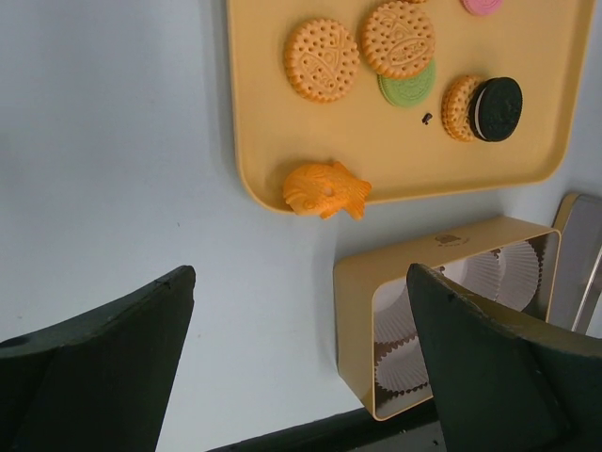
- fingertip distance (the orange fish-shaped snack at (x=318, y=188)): 3 in
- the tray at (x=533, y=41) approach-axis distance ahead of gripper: 9 in
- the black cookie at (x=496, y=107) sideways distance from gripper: 6 in right
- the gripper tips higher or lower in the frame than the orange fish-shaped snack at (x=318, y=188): lower
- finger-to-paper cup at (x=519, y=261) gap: 11 in
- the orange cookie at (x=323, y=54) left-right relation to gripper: right
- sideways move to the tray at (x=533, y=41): 7 in right
